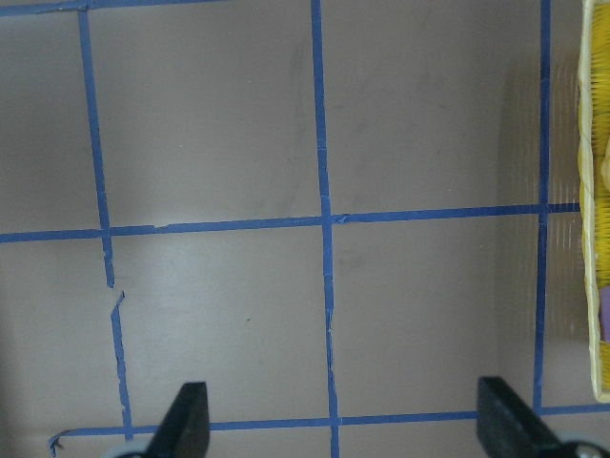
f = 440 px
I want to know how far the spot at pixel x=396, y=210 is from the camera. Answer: 48.2 cm
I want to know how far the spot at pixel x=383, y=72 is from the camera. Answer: 46.1 cm
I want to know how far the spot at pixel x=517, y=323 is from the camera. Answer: 49.9 cm
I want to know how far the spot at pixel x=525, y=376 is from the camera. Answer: 50.9 cm
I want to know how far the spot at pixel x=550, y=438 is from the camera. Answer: 11.1 cm
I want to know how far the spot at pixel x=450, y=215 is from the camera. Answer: 48.2 cm
